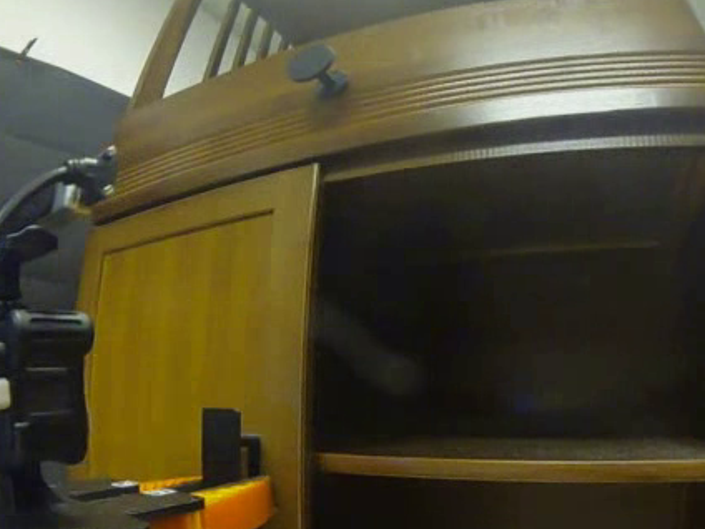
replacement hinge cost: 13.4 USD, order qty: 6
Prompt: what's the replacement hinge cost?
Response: The replacement hinge costs 13.4 USD.

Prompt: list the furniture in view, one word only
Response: Cabinet

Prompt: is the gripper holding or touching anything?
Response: Can't tell, it's close to the door

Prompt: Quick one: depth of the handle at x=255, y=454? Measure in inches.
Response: 9.9 inches

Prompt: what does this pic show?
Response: A brown wooden cabinet with a drawer, a panelled door and an open dark compartment with a shelf, with black and orange gripper parts in the foreground.

